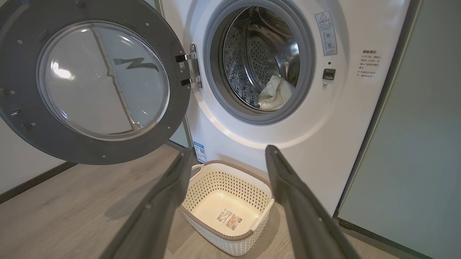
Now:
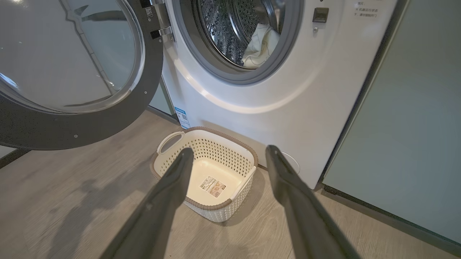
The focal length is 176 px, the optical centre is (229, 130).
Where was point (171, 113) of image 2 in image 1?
[189, 146]
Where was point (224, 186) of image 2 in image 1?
[240, 219]
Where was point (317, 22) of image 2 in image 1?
[326, 79]
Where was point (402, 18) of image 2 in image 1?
[395, 79]
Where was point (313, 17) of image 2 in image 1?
[323, 75]
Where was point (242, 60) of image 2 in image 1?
[257, 103]
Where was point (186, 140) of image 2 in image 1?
[204, 172]
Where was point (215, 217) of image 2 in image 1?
[235, 250]
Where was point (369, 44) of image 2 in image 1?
[370, 97]
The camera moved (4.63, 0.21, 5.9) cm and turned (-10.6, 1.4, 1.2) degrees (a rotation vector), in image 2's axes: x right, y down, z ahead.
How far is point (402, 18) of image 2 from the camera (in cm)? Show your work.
In image 1: (395, 79)
Lens distortion: too large to triangulate
Depth by eye ≈ 21.6 cm
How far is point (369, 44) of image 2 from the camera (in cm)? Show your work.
In image 1: (370, 97)
Lens distortion: too large to triangulate
Depth by eye ≈ 25.3 cm
